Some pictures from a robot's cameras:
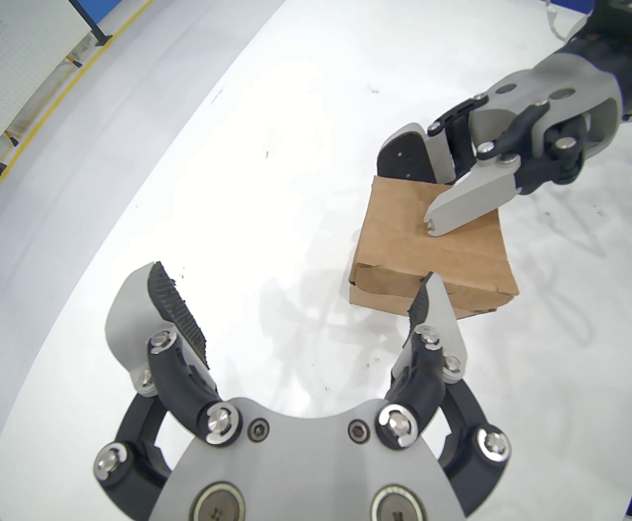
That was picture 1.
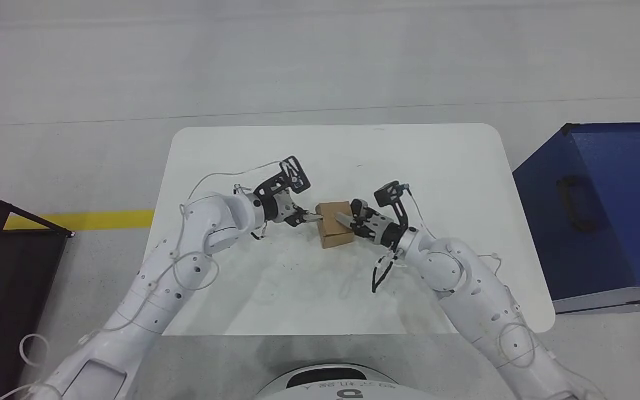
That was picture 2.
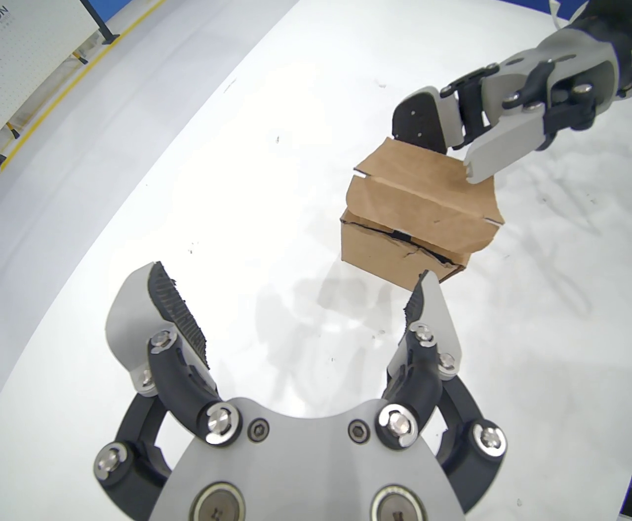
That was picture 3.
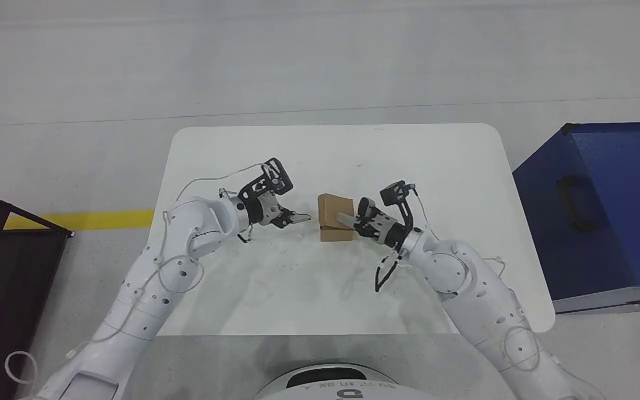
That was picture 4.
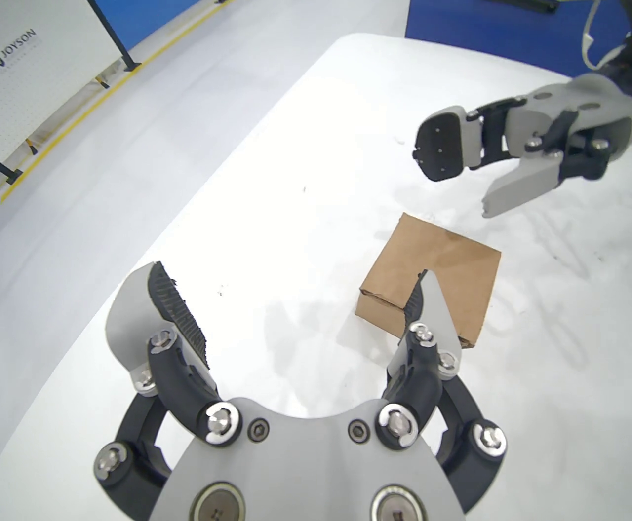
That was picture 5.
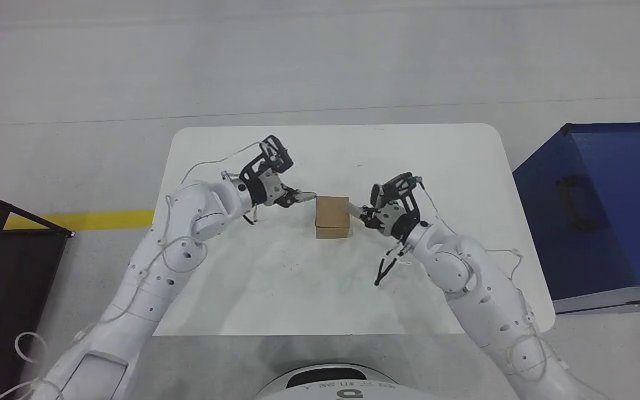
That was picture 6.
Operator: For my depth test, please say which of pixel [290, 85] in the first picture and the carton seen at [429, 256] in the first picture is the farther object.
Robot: Pixel [290, 85] in the first picture
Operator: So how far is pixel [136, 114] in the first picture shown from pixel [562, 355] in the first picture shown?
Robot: 205.6 cm
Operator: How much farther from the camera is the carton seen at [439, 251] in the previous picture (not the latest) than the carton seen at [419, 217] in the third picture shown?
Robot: 5.2 cm
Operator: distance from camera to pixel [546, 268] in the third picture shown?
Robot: 20.9 cm
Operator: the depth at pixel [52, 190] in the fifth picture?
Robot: 148.5 cm
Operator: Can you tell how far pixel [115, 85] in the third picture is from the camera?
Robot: 158.1 cm
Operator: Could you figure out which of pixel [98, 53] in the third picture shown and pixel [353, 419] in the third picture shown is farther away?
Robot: Pixel [98, 53] in the third picture shown
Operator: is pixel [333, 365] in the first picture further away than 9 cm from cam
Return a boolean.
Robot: True
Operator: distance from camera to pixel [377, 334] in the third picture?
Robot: 21.2 cm
